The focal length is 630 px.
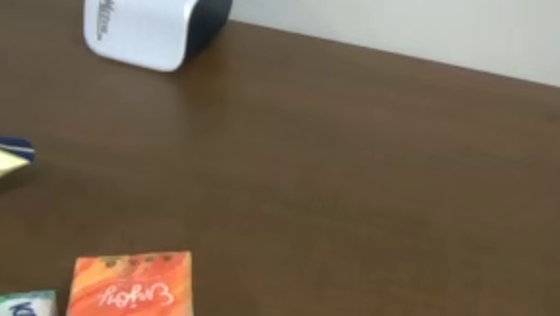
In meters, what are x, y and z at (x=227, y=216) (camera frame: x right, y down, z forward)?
(-0.029, 0.034, 0.387)

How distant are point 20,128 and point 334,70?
256 mm

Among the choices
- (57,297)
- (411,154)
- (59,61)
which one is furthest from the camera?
(59,61)

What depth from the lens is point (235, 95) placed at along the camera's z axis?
515 millimetres

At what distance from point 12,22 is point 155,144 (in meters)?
0.240

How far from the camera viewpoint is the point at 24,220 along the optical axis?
375 mm

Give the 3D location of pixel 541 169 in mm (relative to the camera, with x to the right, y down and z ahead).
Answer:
(198, 9, 454)

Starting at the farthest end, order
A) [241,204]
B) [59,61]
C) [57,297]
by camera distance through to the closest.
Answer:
[59,61] → [241,204] → [57,297]

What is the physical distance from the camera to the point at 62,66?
1.749 ft

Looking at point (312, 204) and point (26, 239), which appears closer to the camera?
point (26, 239)

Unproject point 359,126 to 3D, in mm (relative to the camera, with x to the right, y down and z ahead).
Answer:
(63, -24, 487)

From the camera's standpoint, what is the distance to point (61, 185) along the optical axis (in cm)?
40.4

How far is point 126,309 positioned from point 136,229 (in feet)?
0.309

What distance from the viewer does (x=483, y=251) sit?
373 millimetres

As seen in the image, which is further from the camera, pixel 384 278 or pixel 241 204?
pixel 241 204

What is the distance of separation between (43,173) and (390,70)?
0.309m

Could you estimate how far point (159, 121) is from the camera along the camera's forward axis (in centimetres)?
47.2

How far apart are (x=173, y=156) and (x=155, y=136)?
2.8cm

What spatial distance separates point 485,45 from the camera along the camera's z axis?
58.2 cm

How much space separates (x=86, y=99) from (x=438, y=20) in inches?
12.57

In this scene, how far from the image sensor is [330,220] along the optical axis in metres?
0.391

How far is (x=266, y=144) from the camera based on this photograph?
17.98 inches
